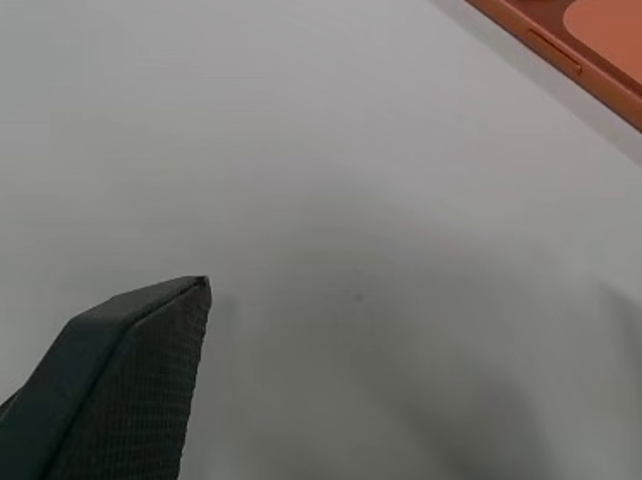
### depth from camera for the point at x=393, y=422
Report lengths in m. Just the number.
0.111

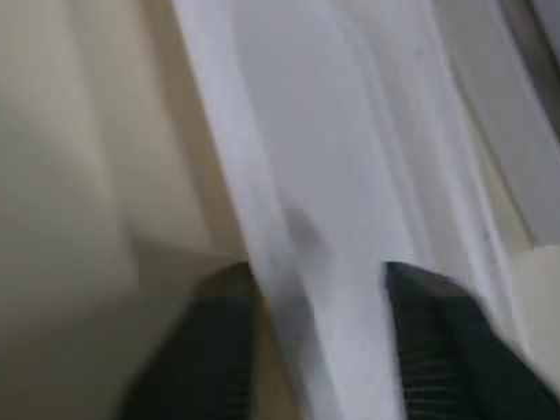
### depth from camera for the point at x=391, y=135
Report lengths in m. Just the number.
0.161

